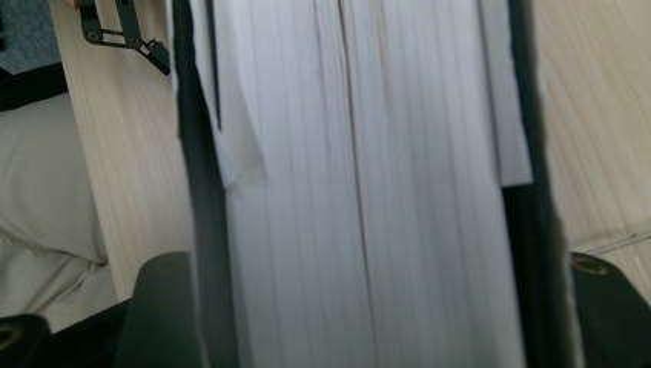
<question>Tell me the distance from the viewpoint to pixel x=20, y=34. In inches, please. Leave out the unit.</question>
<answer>36.0</answer>
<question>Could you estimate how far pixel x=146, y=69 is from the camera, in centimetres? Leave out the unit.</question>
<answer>26.5</answer>
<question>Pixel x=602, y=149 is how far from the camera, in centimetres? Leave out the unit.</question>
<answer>24.5</answer>
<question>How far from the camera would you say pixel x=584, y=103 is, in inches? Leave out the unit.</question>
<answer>9.8</answer>
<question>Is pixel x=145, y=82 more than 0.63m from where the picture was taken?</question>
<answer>No.</answer>
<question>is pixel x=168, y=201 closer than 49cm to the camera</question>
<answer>Yes.</answer>
